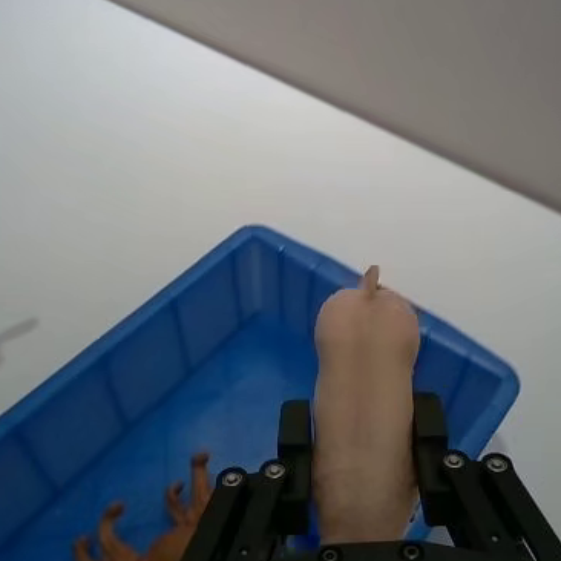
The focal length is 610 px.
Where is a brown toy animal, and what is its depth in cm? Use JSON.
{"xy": [367, 330], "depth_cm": 16.8}
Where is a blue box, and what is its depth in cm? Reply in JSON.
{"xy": [196, 373], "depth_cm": 36.0}
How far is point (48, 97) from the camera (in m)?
0.552
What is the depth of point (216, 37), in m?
0.622
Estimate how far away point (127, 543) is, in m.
0.294
